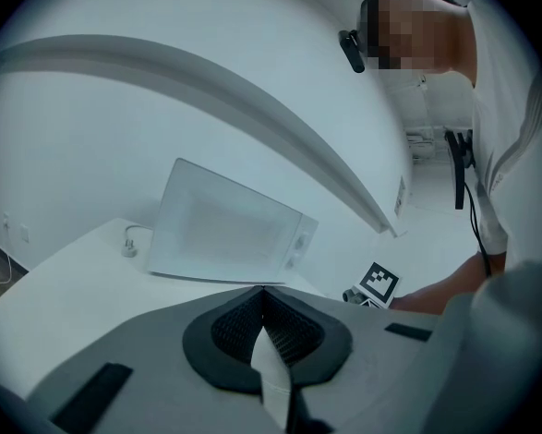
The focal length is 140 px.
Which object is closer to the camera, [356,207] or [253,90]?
[253,90]

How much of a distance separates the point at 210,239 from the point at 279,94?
2.296 ft

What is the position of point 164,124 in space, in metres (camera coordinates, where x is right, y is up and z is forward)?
(-0.476, 0.428, 0.464)

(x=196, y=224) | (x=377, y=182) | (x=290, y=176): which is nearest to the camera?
(x=196, y=224)

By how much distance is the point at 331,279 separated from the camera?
1341 millimetres

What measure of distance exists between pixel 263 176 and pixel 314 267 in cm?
86.7

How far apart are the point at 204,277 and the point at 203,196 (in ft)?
0.65

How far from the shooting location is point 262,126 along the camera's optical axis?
27.33 inches

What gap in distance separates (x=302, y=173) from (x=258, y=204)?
647 mm

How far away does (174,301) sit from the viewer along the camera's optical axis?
213 millimetres

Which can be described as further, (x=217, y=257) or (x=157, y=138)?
(x=157, y=138)

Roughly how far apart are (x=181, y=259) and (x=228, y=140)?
599mm

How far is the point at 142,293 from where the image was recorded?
182mm

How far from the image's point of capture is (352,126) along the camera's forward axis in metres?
0.83

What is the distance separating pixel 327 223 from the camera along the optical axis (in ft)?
3.60

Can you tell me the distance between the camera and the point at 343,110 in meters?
0.77

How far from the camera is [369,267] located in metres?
0.21

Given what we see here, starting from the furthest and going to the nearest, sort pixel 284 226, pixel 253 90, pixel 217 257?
pixel 253 90, pixel 284 226, pixel 217 257

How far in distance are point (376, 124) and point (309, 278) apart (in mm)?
1565

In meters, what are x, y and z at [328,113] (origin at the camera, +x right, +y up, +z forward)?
(0.351, 0.624, 0.700)

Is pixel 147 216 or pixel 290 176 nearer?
pixel 147 216

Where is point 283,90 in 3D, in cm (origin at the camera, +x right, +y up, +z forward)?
(7.1, 61.8, 54.1)

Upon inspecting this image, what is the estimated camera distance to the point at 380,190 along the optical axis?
1.22 metres
